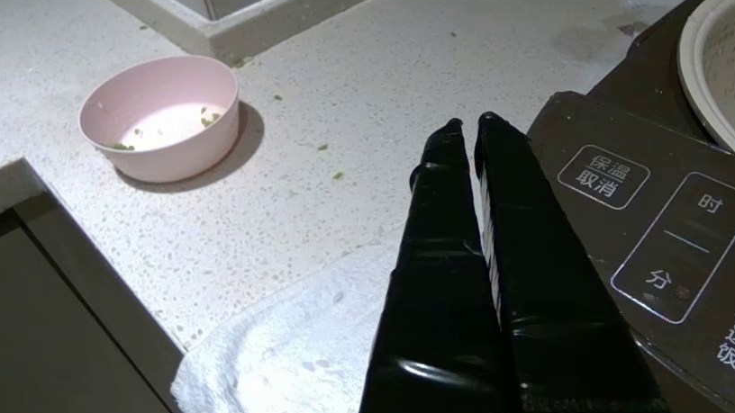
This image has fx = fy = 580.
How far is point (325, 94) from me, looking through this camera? Approximately 0.546 m.
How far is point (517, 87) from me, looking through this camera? Approximately 0.527 m.
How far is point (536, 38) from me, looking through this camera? Approximately 0.583 m.
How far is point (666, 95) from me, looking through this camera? Approximately 0.248 m.
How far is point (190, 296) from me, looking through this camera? Approximately 0.406 m.
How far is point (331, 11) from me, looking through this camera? Approximately 0.642 m.
